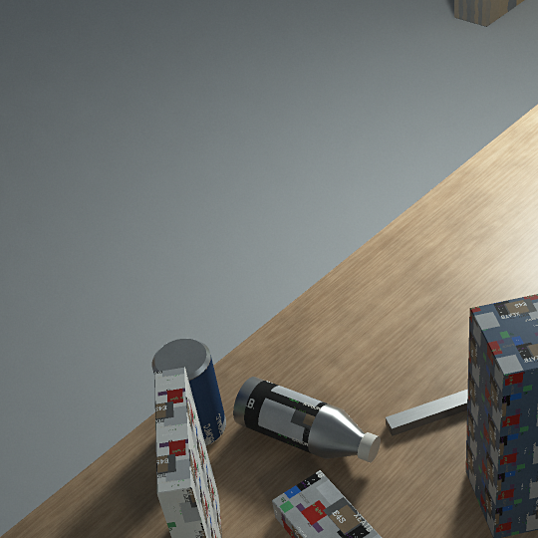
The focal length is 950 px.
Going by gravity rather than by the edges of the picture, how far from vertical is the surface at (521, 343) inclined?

roughly 90°

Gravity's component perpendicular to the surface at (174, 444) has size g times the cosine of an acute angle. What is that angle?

roughly 0°

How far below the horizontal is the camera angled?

roughly 41°

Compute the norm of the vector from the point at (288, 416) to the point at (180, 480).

roughly 262 millimeters

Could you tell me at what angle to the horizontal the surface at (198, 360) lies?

roughly 1°

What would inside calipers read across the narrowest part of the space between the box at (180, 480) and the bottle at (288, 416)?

roughly 83 millimeters

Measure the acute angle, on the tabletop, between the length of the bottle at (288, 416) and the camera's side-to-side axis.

roughly 31°

